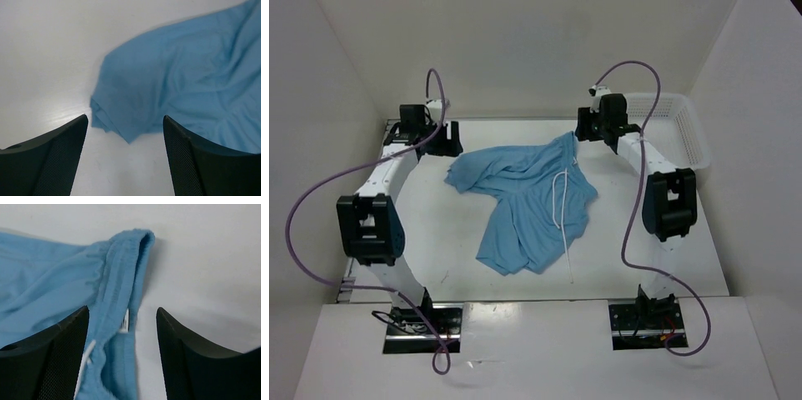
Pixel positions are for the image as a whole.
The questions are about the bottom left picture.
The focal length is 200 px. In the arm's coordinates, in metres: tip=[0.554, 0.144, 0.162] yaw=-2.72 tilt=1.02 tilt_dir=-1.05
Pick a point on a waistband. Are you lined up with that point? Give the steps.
Waistband: pixel (125, 255)
Where the gripper would land if it went straight down: (141, 313)
Gap right in the image ≈ -0.016 m
Gap up in the image ≈ 0.071 m
Image right, in the arm's axes = (cos(yaw), sin(yaw)) = (cos(-2.72), sin(-2.72)) = (-0.912, -0.409)
Image up, in the arm's axes = (-sin(yaw), cos(yaw)) = (0.409, -0.912)
Move = gap right * image right + gap up * image up = -0.016 * (-0.912, -0.409) + 0.071 * (0.409, -0.912) = (0.044, -0.058) m
Goal = tip + move = (0.554, 0.144) + (0.044, -0.058) = (0.598, 0.086) m
Length of the move = sqrt(0.044^2 + (-0.058)^2) = 0.073 m
Lined up (within 0.02 m)? 0.073 >= 0.02, so no
